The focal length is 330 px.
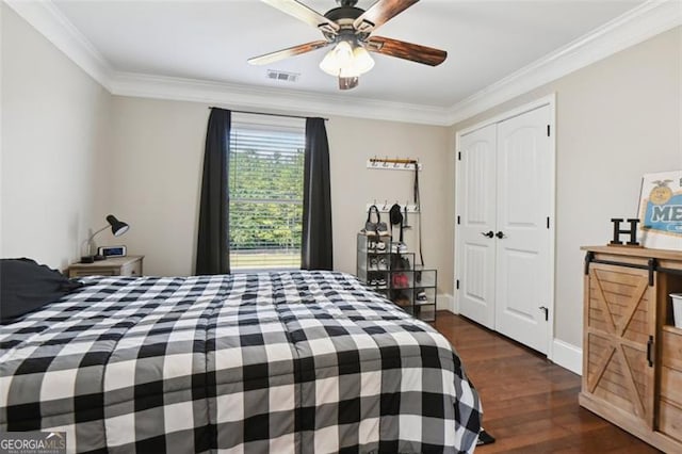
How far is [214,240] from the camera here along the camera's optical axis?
132 inches

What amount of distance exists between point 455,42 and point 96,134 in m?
3.20

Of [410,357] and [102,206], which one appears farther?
[102,206]

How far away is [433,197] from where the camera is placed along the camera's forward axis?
4191 millimetres

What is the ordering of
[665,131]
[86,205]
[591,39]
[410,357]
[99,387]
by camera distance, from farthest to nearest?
[86,205] > [591,39] > [665,131] > [410,357] > [99,387]

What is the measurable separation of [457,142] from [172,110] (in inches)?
128

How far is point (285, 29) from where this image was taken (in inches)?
94.1

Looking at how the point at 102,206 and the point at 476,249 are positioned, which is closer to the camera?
the point at 102,206

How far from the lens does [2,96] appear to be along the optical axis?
1.87 m

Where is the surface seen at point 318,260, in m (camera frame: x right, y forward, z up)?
(-0.25, 3.63, -0.37)

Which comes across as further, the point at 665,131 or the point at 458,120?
the point at 458,120

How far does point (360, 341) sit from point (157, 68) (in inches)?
126

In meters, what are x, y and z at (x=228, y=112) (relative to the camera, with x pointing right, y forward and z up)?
(-1.19, 3.46, 1.21)

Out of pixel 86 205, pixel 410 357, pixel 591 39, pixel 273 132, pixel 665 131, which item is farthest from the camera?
pixel 273 132

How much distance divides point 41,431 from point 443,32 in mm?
2965

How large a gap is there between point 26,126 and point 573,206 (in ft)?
12.8

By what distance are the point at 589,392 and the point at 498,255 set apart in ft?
4.99

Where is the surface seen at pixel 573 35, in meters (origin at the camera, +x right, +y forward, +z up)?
(1.72, 2.42, 1.41)

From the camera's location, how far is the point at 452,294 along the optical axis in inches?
163

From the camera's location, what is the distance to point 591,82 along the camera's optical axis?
249cm

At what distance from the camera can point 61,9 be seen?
2.21 m

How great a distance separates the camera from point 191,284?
2.20 metres

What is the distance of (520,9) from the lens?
2119 mm
